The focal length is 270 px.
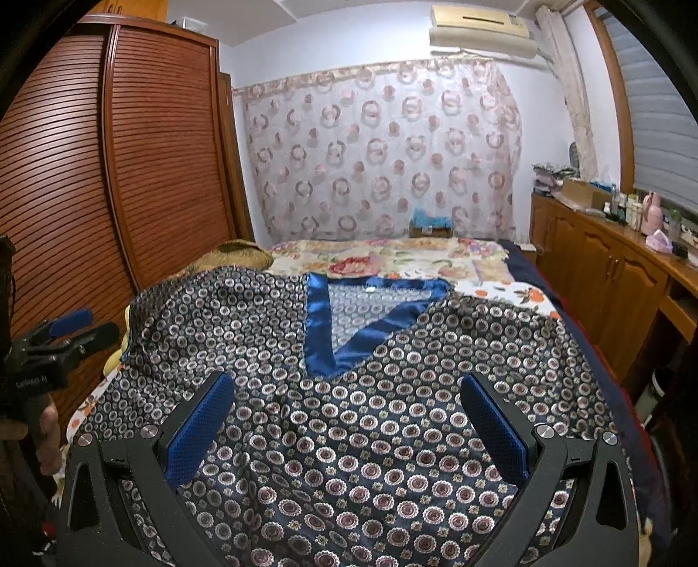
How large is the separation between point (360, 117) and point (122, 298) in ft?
6.111

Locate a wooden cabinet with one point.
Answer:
[616,271]

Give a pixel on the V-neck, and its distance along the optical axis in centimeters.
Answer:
(323,332), 29.9 centimeters

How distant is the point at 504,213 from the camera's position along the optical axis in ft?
5.617

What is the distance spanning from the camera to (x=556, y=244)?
136.1 cm

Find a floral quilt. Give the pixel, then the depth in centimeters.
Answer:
(393, 257), 120.4 centimeters

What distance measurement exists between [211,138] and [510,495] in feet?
4.886

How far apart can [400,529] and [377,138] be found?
82.22 inches

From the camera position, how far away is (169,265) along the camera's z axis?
35.70 inches

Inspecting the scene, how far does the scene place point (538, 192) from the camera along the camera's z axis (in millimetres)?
1534

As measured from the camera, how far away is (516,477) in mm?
57

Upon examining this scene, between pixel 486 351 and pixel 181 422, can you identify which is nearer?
pixel 181 422

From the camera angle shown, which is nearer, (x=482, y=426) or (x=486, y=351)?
(x=482, y=426)

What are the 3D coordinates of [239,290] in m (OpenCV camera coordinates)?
(-0.145, -0.012, 0.350)

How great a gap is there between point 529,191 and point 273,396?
2.193m

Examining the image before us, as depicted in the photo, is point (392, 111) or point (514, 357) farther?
point (392, 111)

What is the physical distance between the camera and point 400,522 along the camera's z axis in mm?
119

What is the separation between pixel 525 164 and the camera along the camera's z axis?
1514mm

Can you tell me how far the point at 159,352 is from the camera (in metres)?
0.267

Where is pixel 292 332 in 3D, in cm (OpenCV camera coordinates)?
(-6.0, 3.7, 30.4)
